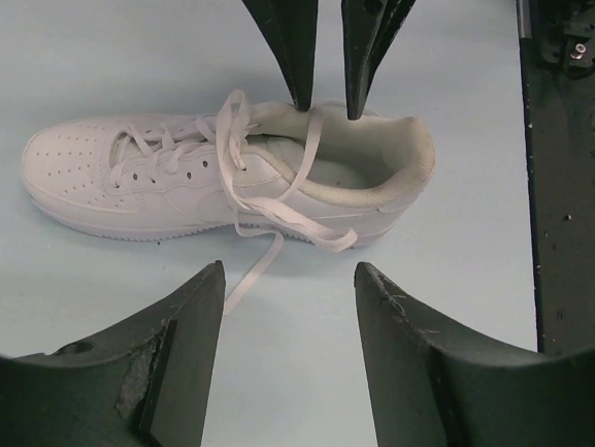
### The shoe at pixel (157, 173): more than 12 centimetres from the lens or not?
yes

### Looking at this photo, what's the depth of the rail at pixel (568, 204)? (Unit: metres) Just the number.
0.356

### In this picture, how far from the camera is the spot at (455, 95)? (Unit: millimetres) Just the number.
380

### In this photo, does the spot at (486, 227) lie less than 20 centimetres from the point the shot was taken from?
no

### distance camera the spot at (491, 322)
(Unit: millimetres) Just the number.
324

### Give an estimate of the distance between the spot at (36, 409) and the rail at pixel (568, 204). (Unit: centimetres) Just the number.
41.3

